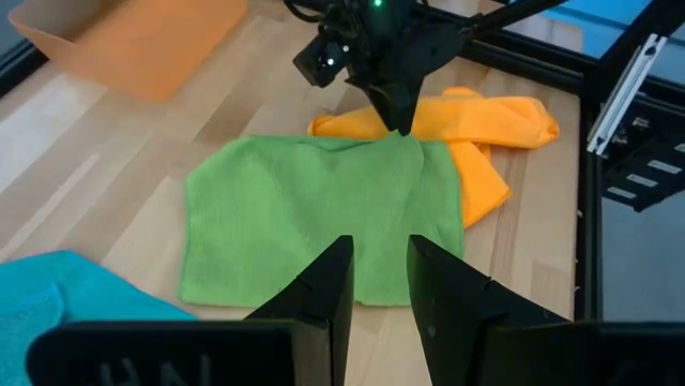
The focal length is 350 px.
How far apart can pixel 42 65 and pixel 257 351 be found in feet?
1.977

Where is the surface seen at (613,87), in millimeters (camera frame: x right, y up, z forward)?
(380, 155, 485)

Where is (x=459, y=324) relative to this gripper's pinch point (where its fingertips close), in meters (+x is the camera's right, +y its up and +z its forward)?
(0.012, -0.006, -0.041)

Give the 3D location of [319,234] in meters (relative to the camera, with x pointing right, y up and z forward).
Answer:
(-0.028, -0.040, 0.372)

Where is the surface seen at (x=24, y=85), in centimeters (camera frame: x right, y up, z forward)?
(-40.7, 14.1, 43.4)

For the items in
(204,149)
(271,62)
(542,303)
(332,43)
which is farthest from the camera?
(271,62)

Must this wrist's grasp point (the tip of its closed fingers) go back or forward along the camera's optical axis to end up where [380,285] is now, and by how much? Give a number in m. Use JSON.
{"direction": "forward", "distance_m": 0.235}

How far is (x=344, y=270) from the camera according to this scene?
0.080 meters

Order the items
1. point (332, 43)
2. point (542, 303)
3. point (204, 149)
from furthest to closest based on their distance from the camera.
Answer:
1. point (204, 149)
2. point (542, 303)
3. point (332, 43)

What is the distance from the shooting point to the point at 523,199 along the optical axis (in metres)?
0.428

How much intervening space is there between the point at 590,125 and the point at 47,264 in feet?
2.236

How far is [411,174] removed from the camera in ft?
1.294

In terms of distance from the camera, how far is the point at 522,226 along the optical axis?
40.9cm

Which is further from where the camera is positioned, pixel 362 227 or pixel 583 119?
pixel 583 119

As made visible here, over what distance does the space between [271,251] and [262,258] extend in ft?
0.038

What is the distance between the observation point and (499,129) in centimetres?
43.1

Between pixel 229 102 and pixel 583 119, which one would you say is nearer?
pixel 229 102

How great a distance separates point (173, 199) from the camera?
0.381 metres

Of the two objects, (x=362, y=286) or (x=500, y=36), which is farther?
(x=500, y=36)

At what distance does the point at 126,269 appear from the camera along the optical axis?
340 mm

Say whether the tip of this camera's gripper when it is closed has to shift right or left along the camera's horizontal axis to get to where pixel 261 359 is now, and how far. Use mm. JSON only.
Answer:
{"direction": "left", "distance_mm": 19}

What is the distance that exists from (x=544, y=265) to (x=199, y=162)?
1.355 ft

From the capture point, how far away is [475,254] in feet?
1.265

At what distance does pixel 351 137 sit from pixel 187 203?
202 millimetres

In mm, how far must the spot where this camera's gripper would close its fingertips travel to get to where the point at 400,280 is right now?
252

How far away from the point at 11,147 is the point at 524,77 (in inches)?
27.03

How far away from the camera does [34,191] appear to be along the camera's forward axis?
0.369 m
